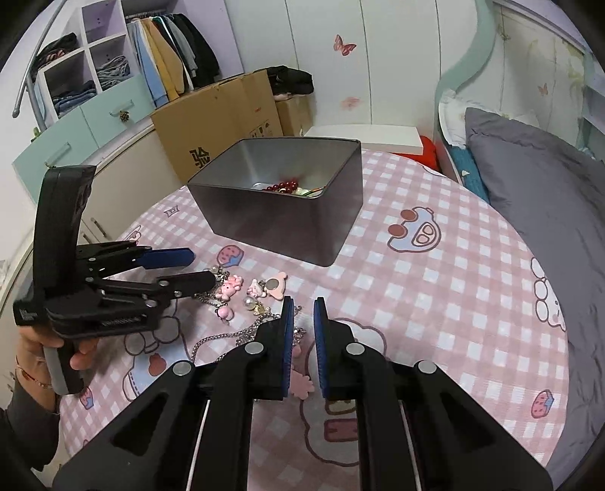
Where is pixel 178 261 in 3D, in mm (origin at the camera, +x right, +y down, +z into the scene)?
(-119, 15, 204)

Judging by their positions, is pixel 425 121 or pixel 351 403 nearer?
pixel 351 403

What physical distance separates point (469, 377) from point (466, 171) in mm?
864

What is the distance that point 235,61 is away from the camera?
1025 millimetres

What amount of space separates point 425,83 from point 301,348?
1.36 m

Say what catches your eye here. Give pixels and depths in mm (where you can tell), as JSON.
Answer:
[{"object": "counter", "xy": [434, 302], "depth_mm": 145}, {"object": "metal tin", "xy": [280, 226], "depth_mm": 175}, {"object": "charm chain", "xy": [229, 287]}]

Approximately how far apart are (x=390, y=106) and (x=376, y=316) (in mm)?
1312

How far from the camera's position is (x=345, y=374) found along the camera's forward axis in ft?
0.21

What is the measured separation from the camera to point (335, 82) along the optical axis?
1058 mm

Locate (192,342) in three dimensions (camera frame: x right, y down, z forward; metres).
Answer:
(-0.085, 0.076, 0.158)

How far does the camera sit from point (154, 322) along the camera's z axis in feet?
0.41

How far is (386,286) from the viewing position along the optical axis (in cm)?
16.3

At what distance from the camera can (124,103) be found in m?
0.67

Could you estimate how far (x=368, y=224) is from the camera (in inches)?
8.21

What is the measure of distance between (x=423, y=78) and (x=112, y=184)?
5.049 feet

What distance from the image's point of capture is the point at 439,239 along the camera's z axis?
18.1 centimetres

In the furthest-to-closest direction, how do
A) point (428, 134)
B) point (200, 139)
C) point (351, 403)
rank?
point (428, 134) > point (200, 139) > point (351, 403)

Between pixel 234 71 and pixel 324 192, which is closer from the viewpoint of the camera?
pixel 324 192
